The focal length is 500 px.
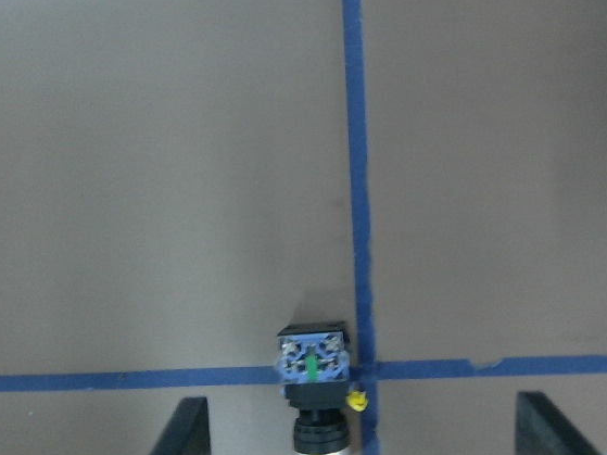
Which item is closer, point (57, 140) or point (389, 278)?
point (389, 278)

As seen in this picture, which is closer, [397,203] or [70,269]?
[397,203]

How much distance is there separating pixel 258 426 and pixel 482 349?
0.423ft

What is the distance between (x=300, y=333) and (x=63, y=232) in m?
0.15

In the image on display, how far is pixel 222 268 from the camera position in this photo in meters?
0.28

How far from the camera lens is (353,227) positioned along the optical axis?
0.27 m

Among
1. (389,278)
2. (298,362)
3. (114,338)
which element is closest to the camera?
(298,362)

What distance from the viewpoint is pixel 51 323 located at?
0.978ft

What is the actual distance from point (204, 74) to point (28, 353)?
0.19 meters

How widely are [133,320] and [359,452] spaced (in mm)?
146

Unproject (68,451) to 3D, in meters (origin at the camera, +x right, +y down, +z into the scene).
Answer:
(-0.136, 0.130, 0.298)

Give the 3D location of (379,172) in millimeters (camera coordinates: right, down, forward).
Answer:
(41, -30, 269)

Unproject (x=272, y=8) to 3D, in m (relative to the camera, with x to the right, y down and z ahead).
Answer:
(-0.017, -0.120, 0.276)

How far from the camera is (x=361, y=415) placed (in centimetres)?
27.3

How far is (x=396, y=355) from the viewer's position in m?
0.27

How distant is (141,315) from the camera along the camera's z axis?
0.951 ft

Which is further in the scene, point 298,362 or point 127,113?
point 127,113

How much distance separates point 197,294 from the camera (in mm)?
285

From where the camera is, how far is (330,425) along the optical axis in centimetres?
24.8

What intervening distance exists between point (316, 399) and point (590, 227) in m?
0.16

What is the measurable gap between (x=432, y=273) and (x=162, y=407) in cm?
16.9

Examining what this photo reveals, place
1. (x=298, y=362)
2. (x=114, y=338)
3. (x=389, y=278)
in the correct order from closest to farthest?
(x=298, y=362)
(x=389, y=278)
(x=114, y=338)

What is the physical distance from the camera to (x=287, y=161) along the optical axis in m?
0.28
